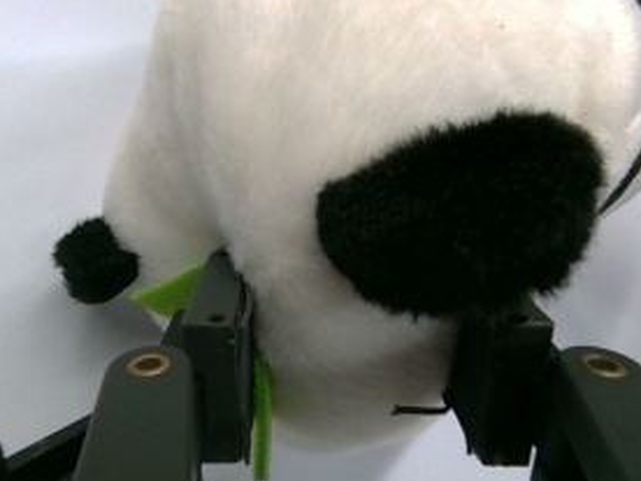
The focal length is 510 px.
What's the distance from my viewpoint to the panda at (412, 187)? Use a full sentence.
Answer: The panda at (412, 187) lies at roughly 0.086 metres from the camera.
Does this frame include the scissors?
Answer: No
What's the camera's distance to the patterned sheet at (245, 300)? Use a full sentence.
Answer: I'd need a view that shows the patterned sheet, and this one doesn't.
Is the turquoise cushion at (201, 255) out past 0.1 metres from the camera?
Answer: I don't see the turquoise cushion anywhere in the frame.
